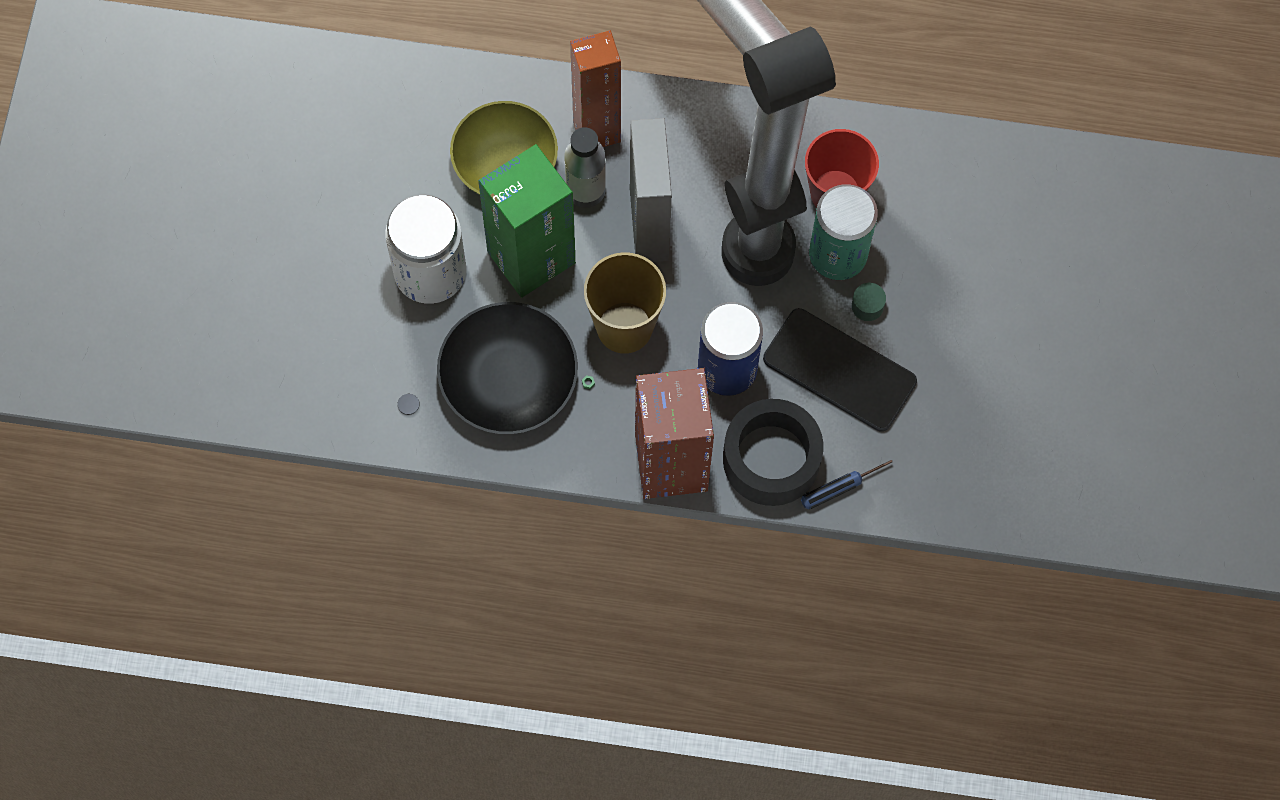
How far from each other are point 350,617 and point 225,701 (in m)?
1.326

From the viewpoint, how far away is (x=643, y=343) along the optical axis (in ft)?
8.997

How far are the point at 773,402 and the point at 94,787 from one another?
888 millimetres

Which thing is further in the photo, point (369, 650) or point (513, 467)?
point (369, 650)

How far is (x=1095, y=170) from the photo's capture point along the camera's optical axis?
283.6cm

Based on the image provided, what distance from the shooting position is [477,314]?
2.741m

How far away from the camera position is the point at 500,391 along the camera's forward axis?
2.737 meters

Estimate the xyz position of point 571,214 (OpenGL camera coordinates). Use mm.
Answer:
(-73, 198, -2659)

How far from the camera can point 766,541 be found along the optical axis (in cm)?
360.4

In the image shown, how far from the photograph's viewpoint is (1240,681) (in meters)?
3.541

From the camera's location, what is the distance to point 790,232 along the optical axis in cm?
276.9

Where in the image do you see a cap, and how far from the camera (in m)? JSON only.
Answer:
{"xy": [868, 301], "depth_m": 2.753}

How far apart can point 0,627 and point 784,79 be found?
1.733 meters

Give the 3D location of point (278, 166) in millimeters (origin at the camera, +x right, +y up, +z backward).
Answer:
(-411, 265, -2829)

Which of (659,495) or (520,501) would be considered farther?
(520,501)

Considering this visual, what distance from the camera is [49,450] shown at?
11.943 ft

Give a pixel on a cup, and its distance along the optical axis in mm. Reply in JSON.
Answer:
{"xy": [840, 162], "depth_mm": 2813}

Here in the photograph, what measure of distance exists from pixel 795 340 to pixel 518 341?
307mm

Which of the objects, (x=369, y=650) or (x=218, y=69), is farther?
(x=369, y=650)
